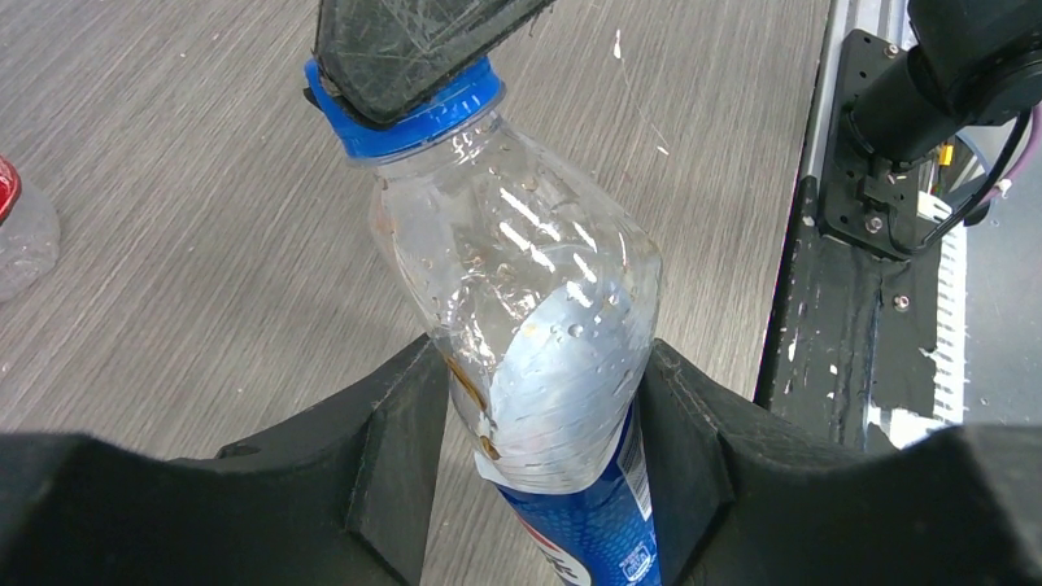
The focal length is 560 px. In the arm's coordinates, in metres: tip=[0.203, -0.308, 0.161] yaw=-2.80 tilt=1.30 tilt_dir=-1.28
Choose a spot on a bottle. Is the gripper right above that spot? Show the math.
Bottle: pixel (524, 262)
Where the gripper would land: (538, 345)
Gap right in the picture ~ -0.012 m
Gap up in the picture ~ 0.000 m
Picture right, in the arm's axes = (cos(yaw), sin(yaw)) = (cos(-2.80), sin(-2.80)) = (-0.942, -0.335)
Picture up, in the arm's axes = (-sin(yaw), cos(yaw)) = (0.335, -0.942)
Move = gap right * picture right + gap up * picture up = -0.012 * (-0.942, -0.335) + 0.000 * (0.335, -0.942) = (0.011, 0.004) m
New position = tip + move = (0.203, -0.308) + (0.011, 0.004) = (0.214, -0.304) m
Distance to move = sqrt(0.011**2 + 0.004**2) = 0.012 m
Lined up (within 0.02 m)? 0.012 < 0.02, so yes
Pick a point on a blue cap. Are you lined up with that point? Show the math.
Blue cap: pixel (467, 96)
Where the gripper would land: (538, 345)
Gap right in the picture ~ -0.025 m
Gap up in the picture ~ 0.024 m
Picture right, in the arm's axes = (cos(yaw), sin(yaw)) = (cos(-2.80), sin(-2.80)) = (-0.942, -0.335)
Picture up, in the arm's axes = (-sin(yaw), cos(yaw)) = (0.335, -0.942)
Move = gap right * picture right + gap up * picture up = -0.025 * (-0.942, -0.335) + 0.024 * (0.335, -0.942) = (0.032, -0.014) m
New position = tip + move = (0.203, -0.308) + (0.032, -0.014) = (0.235, -0.322) m
Distance to move = sqrt(0.032**2 + (-0.014)**2) = 0.035 m
Lined up (within 0.02 m)? 0.035 >= 0.02, so no
